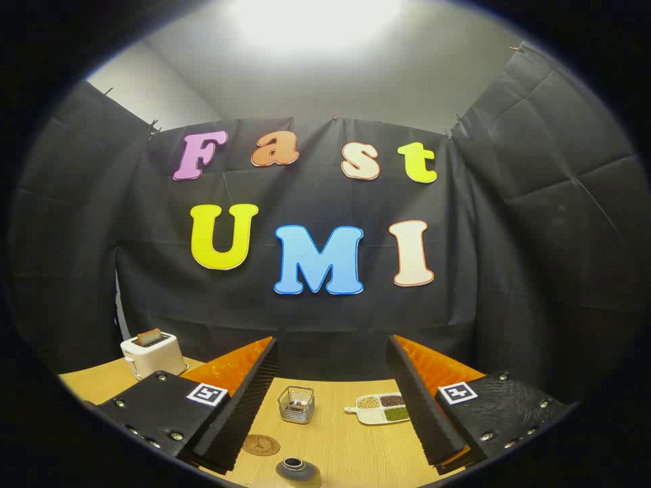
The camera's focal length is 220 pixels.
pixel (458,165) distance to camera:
92.1 cm
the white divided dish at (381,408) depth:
43.0 cm
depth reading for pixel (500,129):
57.2 cm
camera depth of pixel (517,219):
56.1 cm
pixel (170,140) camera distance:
97.2 cm
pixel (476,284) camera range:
75.0 cm
